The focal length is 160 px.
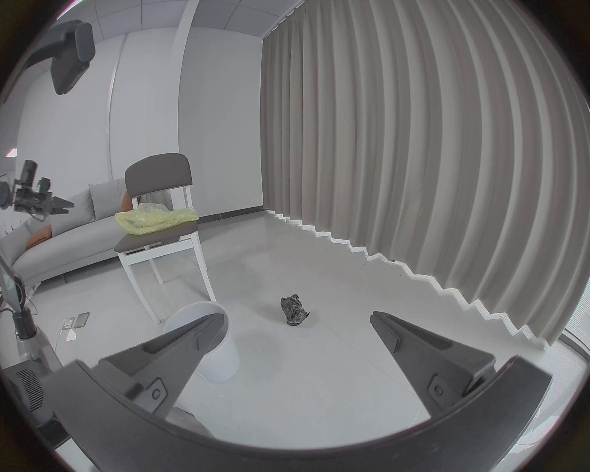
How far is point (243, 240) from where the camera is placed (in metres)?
1.527

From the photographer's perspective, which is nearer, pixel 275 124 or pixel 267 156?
pixel 275 124

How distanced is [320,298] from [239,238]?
106.7 centimetres

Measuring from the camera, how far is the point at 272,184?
218.5 cm

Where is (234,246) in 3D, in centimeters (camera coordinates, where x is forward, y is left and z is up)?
(139.9, 55.4, -9.6)

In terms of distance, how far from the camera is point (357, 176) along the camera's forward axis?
3.619 ft

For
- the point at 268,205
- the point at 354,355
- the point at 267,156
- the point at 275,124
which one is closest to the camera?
the point at 354,355

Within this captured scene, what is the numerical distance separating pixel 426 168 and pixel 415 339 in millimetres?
1114

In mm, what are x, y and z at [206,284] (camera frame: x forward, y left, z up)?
(714, 443, -238)

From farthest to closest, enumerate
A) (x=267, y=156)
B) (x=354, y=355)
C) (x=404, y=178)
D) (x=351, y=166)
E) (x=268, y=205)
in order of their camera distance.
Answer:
(x=268, y=205), (x=267, y=156), (x=351, y=166), (x=404, y=178), (x=354, y=355)

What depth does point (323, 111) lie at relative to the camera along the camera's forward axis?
1158 mm

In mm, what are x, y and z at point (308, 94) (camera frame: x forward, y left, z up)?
(1236, -137, 1385)

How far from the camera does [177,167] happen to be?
29.38 inches

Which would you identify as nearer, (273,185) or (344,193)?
(344,193)

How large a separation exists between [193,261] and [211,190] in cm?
121.0

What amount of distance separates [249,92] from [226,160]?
1092 mm

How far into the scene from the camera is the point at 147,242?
49.2 centimetres

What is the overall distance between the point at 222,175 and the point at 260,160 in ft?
2.041

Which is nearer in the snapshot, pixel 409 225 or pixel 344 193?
pixel 409 225

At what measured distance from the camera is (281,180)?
1.975 metres

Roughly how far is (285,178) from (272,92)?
1.228m

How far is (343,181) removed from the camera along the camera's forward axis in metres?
1.248

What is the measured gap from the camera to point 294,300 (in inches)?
24.43
